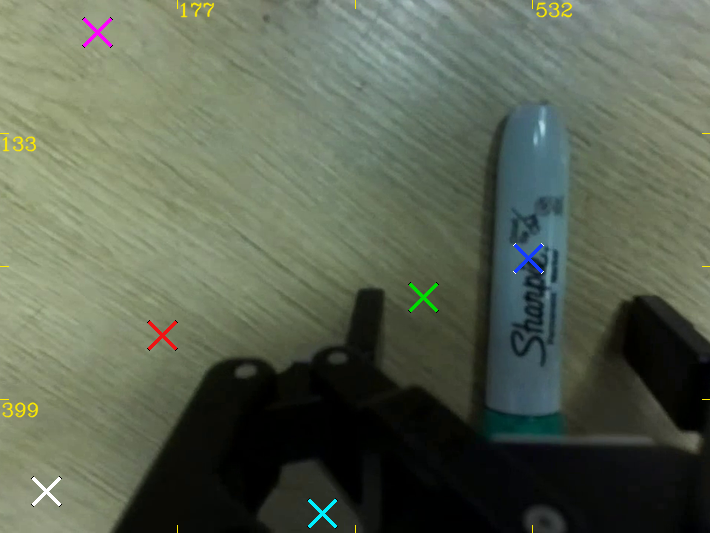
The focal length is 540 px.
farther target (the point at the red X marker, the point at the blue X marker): point at the red X marker
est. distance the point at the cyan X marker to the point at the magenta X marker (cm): 16.1
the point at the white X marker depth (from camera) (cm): 18.0
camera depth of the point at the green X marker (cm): 16.5
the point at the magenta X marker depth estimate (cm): 16.5
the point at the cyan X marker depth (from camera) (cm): 17.4
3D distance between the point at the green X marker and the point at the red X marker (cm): 8.1
